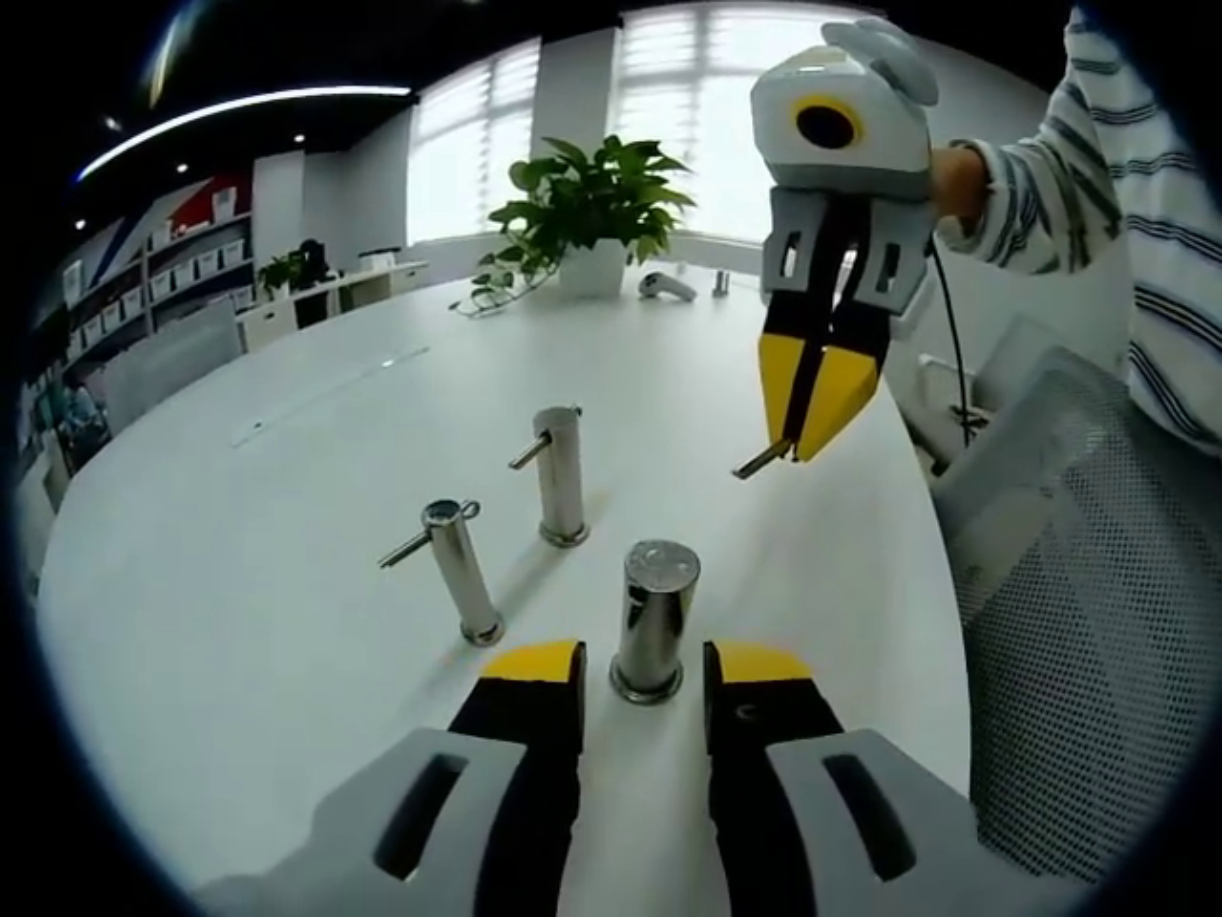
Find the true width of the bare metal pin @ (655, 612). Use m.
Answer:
0.018 metres
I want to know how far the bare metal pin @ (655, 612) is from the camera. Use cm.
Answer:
10.1 centimetres
